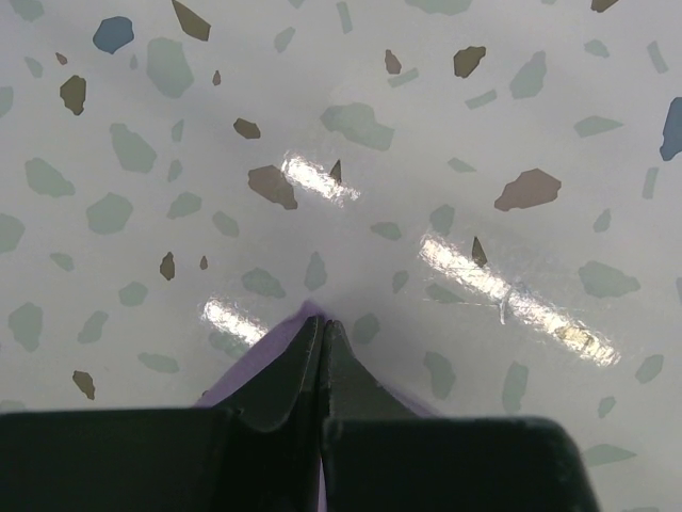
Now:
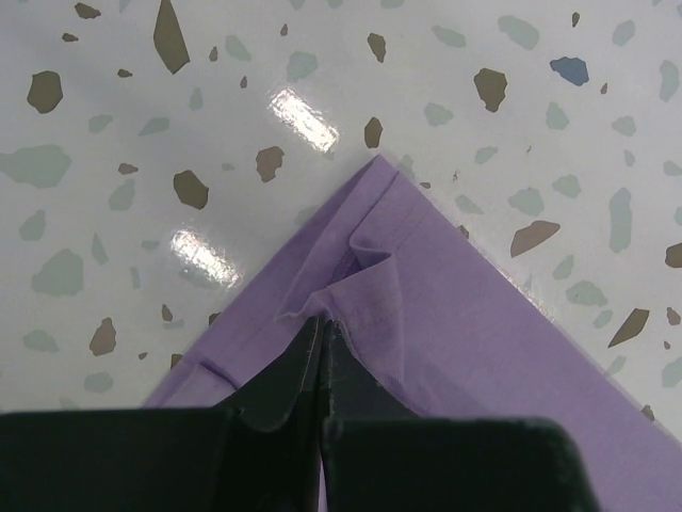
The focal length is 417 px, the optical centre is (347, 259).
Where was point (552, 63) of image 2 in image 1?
hidden
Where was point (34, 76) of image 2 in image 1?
out of view
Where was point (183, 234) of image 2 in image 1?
out of view
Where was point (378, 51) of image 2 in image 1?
[87, 389]
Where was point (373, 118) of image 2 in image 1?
hidden
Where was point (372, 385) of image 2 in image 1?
on the gripper
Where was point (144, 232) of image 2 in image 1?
out of view
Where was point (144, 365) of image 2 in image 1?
out of view
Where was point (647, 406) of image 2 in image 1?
out of view
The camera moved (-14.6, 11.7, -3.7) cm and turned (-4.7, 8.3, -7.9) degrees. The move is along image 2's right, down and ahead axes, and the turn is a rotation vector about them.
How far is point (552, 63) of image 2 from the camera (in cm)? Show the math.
In image 1: hidden, so can't triangulate
Depth by eye ≈ 19.1 cm
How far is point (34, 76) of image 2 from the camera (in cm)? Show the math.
In image 1: out of view, so can't triangulate
Depth by eye ≈ 18.4 cm
